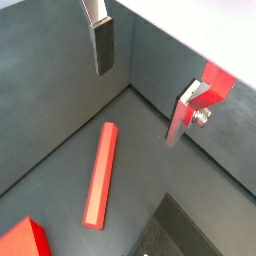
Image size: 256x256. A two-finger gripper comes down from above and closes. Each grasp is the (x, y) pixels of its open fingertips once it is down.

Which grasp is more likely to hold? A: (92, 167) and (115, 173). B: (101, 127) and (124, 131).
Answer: A

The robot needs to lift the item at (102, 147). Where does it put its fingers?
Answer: [[90, 169], [116, 175]]

